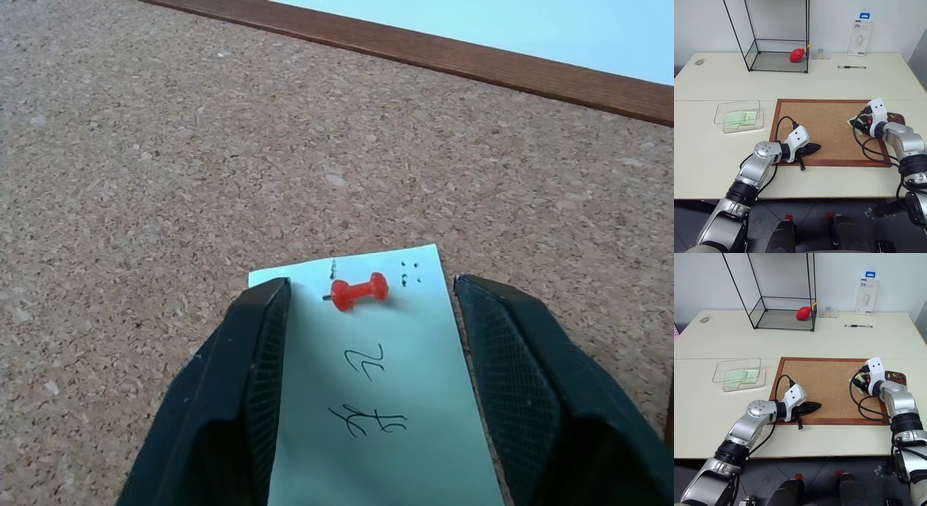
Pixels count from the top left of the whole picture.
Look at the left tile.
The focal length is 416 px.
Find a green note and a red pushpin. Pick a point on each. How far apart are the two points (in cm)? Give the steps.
Green note: pixel (374, 412), depth: about 9.2 cm
Red pushpin: pixel (358, 292), depth: about 10.6 cm
Offset across the image: about 2.6 cm
Depth offset = 10.6 - 9.2 = 1.4 cm
Distance = sqrt(offset across the image^2 + depth offset^2) = sqrt(2.6^2 + 1.4^2) = 3.0 cm
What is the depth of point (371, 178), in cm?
12.8
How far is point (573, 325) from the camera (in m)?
0.099
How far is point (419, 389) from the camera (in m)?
0.094
